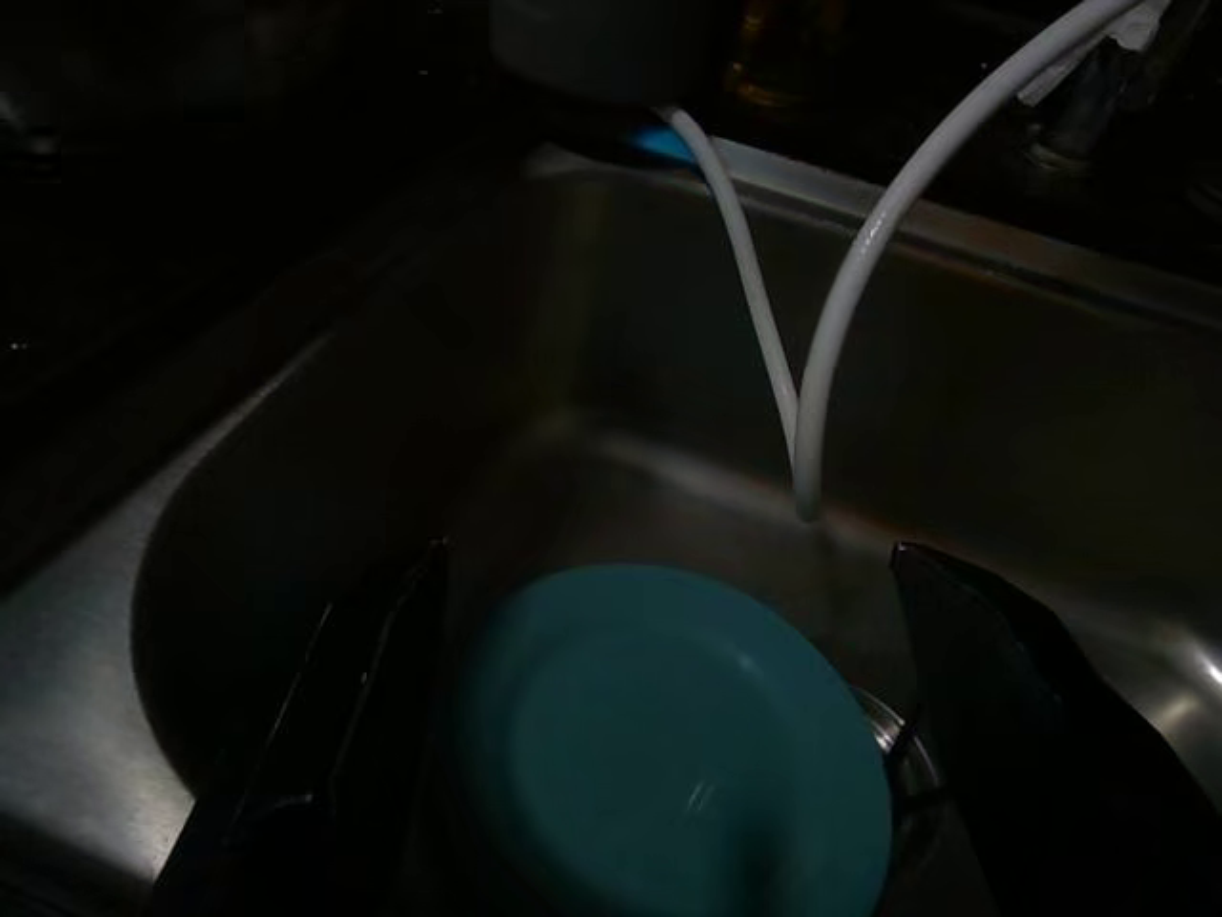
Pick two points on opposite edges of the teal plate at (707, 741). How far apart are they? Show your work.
True size ≈ 21.5 cm
Endpoints: (455, 741), (873, 741)
Size in pixels = 873 − 455 = 418 px
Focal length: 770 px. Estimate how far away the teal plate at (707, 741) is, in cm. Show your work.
Depth = focal length × true size ÷ size in pixels = 770 × 21.5 ÷ 418 = 39.6 cm
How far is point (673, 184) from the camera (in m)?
0.395
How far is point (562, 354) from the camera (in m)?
0.440
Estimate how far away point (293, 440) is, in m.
0.255
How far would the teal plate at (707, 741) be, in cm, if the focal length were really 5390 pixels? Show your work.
Depth = focal length × true size ÷ size in pixels = 5390 × 21.5 ÷ 418 = 277.2 cm
